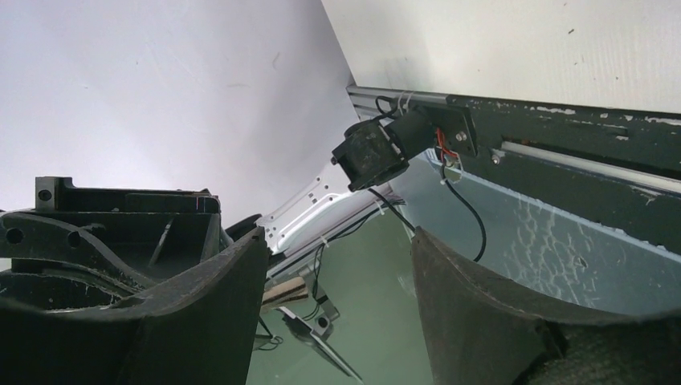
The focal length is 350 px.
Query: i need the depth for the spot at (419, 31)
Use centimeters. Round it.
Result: Approximately 43 cm.
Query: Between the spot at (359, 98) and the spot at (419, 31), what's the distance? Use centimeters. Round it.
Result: Approximately 32 cm.
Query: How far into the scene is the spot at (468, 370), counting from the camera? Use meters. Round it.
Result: Approximately 0.08 m.
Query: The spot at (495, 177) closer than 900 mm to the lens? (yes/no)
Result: Yes.
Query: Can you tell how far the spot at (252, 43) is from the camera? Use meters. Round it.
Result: Approximately 0.69 m.
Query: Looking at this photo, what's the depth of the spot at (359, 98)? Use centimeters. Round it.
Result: Approximately 75 cm.
